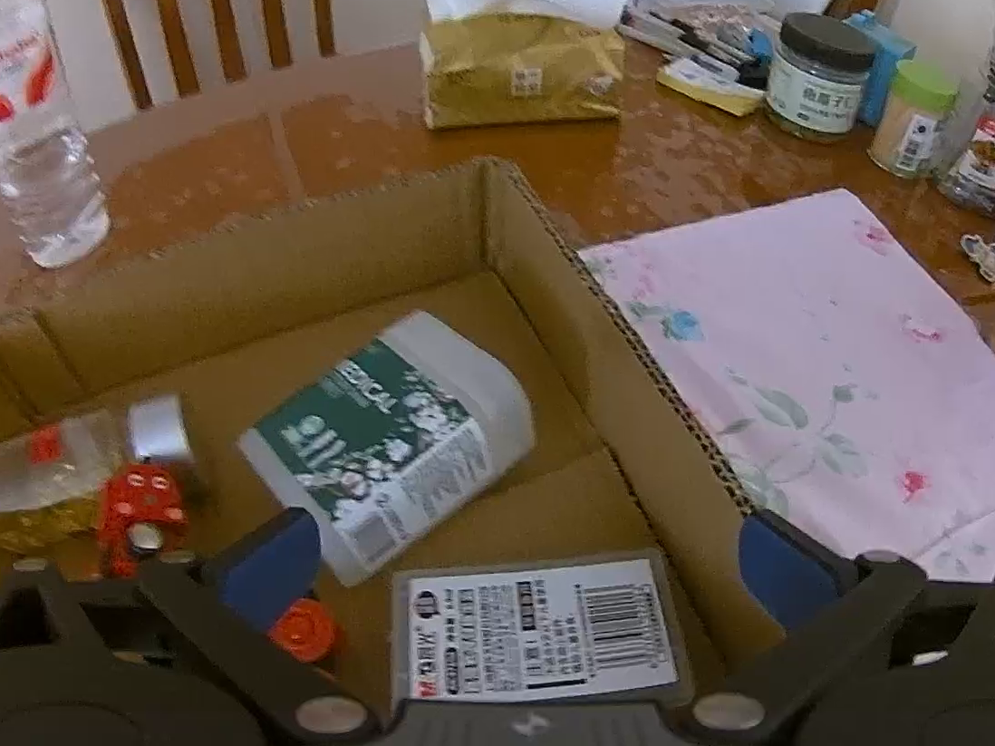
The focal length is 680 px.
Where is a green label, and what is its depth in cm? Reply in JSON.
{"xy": [392, 436], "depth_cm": 20.3}
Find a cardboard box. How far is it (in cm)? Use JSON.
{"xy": [555, 282], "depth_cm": 25.8}
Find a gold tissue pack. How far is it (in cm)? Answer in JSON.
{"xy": [520, 73], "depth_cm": 40.5}
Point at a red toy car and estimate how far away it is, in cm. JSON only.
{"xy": [140, 517], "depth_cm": 17.3}
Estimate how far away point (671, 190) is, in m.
0.40
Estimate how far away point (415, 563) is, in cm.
22.0
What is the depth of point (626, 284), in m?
0.34
